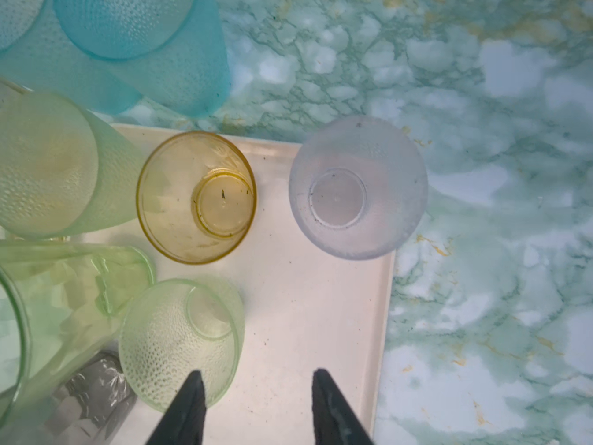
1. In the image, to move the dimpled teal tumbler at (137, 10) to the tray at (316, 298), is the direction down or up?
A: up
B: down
B
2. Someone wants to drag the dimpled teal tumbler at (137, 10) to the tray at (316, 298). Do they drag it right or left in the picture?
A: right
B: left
A
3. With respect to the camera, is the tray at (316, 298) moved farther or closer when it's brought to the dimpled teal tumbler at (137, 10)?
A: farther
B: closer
B
